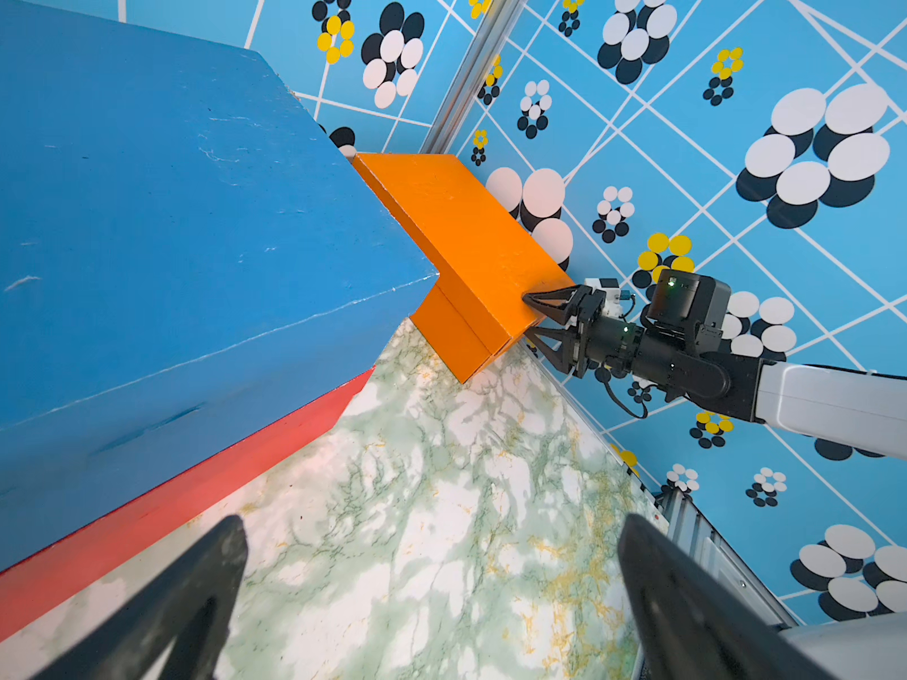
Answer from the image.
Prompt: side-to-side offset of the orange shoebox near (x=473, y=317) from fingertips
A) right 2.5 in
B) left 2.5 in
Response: A

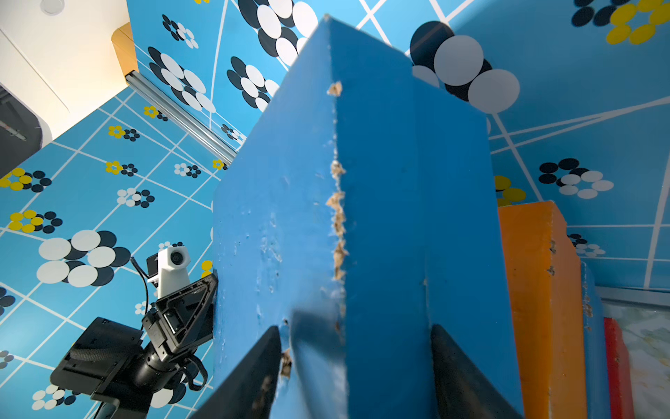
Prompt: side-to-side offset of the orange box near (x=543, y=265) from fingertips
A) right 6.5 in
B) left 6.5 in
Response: A

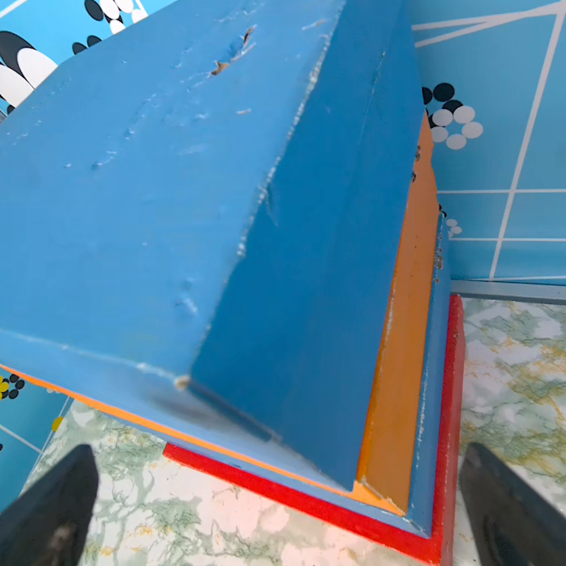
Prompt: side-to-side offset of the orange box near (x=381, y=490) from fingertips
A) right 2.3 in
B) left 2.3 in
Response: A

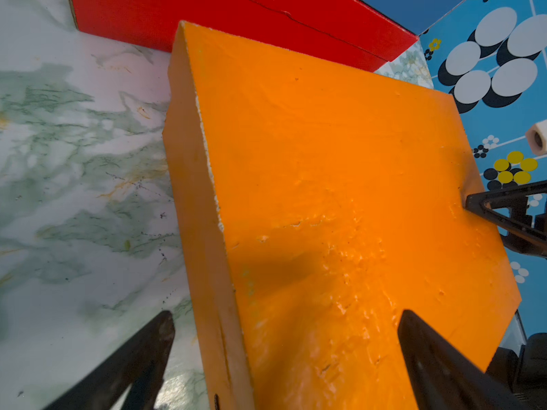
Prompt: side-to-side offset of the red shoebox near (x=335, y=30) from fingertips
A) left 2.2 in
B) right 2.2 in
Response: B

